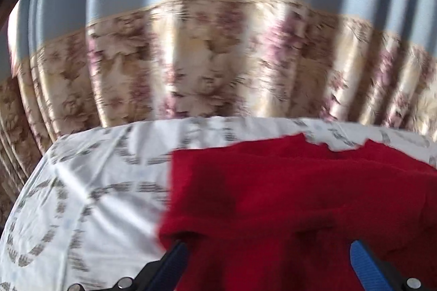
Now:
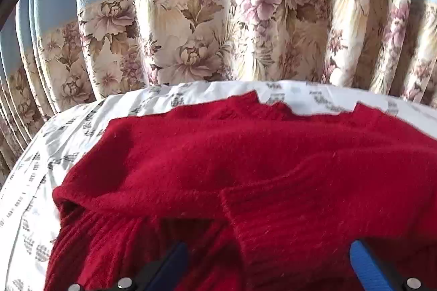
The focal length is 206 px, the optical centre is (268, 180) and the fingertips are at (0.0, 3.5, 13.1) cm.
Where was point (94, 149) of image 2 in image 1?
[189, 182]
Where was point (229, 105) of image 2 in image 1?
[288, 144]
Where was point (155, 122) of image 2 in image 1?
[229, 156]
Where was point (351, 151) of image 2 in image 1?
[372, 179]
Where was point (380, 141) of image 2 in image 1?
[390, 170]
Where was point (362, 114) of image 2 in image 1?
[372, 148]
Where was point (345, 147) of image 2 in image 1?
[368, 177]
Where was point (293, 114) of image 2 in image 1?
[330, 151]
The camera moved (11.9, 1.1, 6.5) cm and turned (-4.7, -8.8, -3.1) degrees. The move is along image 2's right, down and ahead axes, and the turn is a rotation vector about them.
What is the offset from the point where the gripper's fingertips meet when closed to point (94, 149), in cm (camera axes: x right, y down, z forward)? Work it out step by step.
Match in image 1: (189, 182)
Lens distortion: too large to triangulate
Depth by eye ≈ 14.4 cm
Right of the camera ≈ -16.8 cm
Down from the camera ≈ -3.1 cm
Offset = (right, down, depth) − fingertips = (-16.8, -3.1, 14.4) − (0.0, 3.5, 13.1) = (-16.8, -6.6, 1.3) cm
Between the fingers? no
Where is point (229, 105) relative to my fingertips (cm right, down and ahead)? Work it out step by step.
Match in image 1: (288, 144)
Lens distortion: small
Without the rotation = (288, 144) rotated by (4.7, 8.8, 3.1) degrees = (324, 127)
Parallax in x = 324 − 229 = 95 px
Pixels from centre = 324 − 268 = 56 px
Depth = (focal length × move right − pixels from centre × move ahead) ÷ parallax = (206 × 11.9 − 56 × 6.5) ÷ 95 = (2451.4 − 364) ÷ 95 = 2087.4 ÷ 95 = 22.0 cm
Right of the camera ≈ -4.4 cm
Down from the camera ≈ -8.6 cm
Offset = (right, down, depth) − fingertips = (-4.4, -8.6, 22.0) − (0.0, 3.5, 13.1) = (-4.4, -12.1, 8.9) cm
Between the fingers? no
